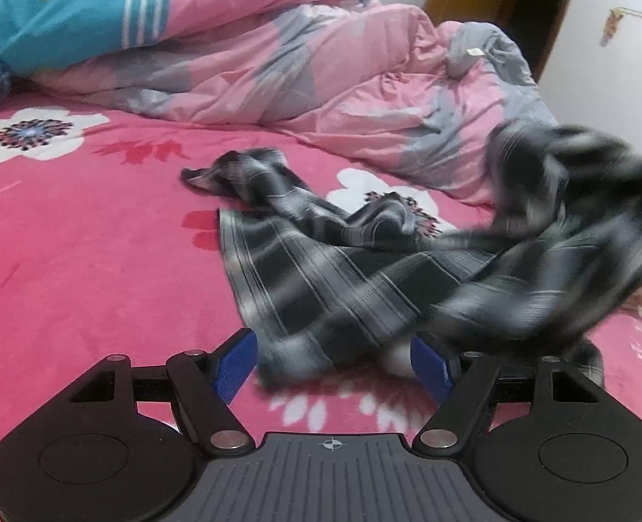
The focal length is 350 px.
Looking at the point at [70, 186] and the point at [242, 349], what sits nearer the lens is the point at [242, 349].
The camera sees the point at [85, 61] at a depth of 438 mm.
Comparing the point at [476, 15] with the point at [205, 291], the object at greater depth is the point at [476, 15].
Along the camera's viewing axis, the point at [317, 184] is 501 mm out.
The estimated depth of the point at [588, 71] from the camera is 1263 mm.
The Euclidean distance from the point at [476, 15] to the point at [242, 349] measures 2748 mm.
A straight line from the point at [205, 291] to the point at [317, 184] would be 294 mm long.
